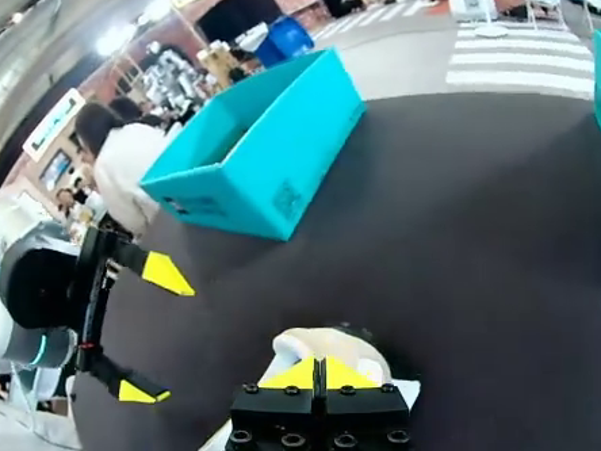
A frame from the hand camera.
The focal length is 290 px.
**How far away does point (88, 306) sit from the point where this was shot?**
approximately 19.2cm

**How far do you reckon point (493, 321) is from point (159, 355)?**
approximately 46.6cm

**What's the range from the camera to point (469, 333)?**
approximately 19.4cm

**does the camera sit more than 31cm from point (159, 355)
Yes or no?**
yes

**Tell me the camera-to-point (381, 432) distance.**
approximately 6.3cm

